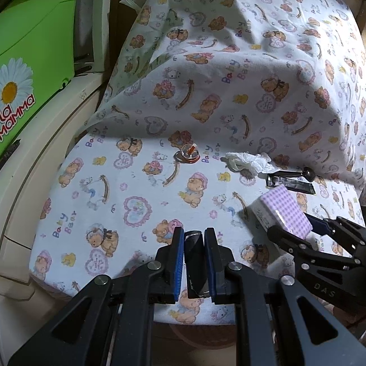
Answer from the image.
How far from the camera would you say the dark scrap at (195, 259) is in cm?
10.3 centimetres.
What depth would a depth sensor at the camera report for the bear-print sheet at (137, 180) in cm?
20.6 centimetres.
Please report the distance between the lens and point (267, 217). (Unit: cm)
17.3 centimetres.
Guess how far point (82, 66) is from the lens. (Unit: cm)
30.7 centimetres.
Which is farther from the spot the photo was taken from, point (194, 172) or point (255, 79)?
Point (194, 172).
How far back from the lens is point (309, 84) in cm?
14.4 centimetres.
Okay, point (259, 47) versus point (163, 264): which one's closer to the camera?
Point (163, 264).
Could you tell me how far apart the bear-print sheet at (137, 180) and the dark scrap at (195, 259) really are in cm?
13.1 centimetres.
